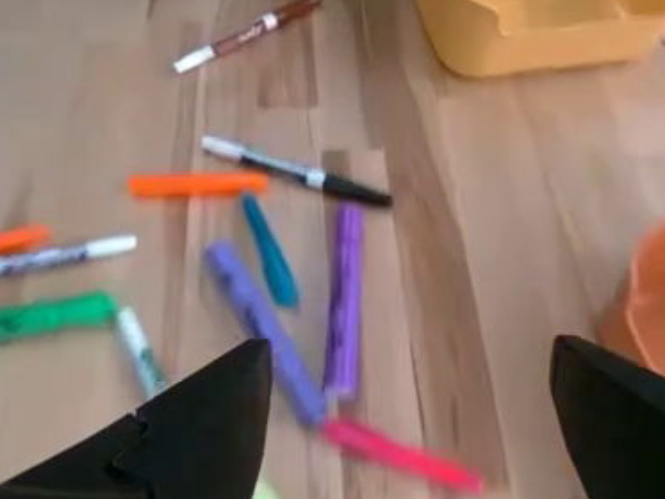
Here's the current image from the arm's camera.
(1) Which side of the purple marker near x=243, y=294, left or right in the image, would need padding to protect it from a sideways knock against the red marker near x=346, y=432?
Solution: Right.
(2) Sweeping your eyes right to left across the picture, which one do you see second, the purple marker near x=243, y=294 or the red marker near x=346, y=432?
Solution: The purple marker.
